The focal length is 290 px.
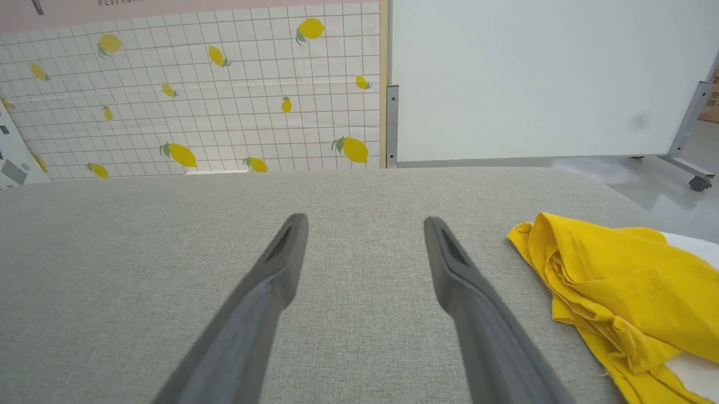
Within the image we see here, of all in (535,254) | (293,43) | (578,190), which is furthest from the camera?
(293,43)

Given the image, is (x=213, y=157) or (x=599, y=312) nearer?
(x=599, y=312)

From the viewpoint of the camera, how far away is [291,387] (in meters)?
0.183

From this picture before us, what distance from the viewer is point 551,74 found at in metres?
0.984

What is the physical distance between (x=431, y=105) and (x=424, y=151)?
17.4cm

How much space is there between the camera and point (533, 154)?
1.139 m

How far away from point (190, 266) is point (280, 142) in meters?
0.729

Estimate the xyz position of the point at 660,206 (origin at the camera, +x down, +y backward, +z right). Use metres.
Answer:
(0.016, -0.976, 1.023)

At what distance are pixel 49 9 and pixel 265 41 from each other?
0.615 meters

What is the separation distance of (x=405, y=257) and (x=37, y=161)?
4.643 ft

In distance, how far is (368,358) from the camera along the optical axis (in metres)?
0.197

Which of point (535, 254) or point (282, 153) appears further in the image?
point (282, 153)

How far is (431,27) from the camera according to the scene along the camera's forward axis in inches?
36.06

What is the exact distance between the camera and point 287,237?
0.094m

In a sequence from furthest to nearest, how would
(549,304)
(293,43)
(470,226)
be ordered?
(293,43) → (470,226) → (549,304)

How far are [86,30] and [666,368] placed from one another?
1.274 m

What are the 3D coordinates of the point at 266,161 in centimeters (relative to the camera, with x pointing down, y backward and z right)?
(-13.5, -98.4, -31.2)

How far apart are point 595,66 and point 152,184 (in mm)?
1304

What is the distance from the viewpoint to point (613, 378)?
0.584ft

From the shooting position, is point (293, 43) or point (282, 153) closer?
point (293, 43)

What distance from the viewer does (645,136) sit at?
109.5 cm

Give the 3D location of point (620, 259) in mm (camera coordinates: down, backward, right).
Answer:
(44, -222, 199)

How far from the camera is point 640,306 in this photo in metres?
0.194
